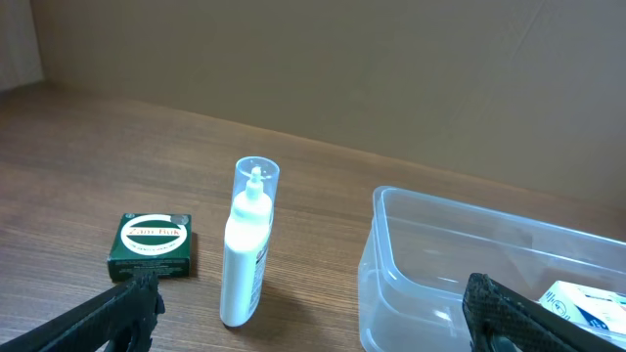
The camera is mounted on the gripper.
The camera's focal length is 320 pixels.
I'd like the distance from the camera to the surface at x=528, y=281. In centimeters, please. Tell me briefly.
The camera sees the surface at x=528, y=281 at a depth of 34.2 cm.
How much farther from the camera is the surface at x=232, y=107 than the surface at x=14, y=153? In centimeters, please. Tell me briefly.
The surface at x=232, y=107 sits deeper in the scene than the surface at x=14, y=153, by 20.0 cm.
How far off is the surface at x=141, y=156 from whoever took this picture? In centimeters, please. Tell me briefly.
In this image, the depth of the surface at x=141, y=156 is roughly 44.2 cm.
